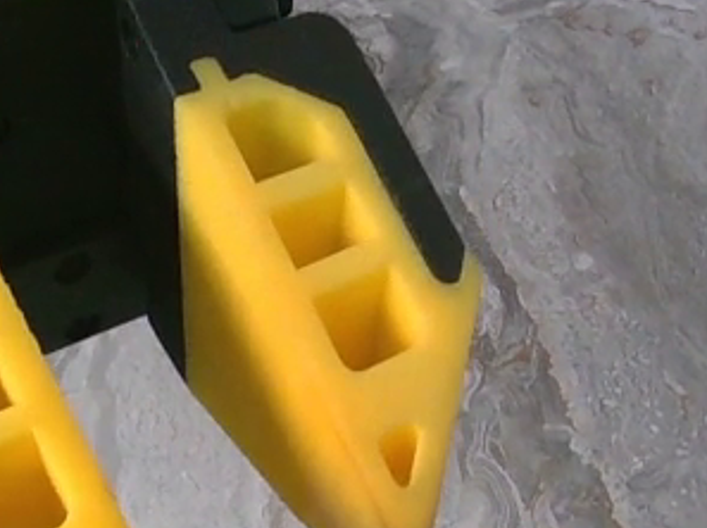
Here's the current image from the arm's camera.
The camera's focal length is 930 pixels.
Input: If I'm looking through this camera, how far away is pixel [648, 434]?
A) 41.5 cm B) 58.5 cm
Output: A
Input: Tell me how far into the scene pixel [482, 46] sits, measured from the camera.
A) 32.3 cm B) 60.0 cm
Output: B
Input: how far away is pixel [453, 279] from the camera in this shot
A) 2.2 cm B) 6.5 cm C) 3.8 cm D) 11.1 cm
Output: D
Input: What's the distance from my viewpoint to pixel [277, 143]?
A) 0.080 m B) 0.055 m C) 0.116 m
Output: C
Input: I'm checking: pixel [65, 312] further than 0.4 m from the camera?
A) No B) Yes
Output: A
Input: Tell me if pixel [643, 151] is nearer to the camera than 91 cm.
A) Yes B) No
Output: A
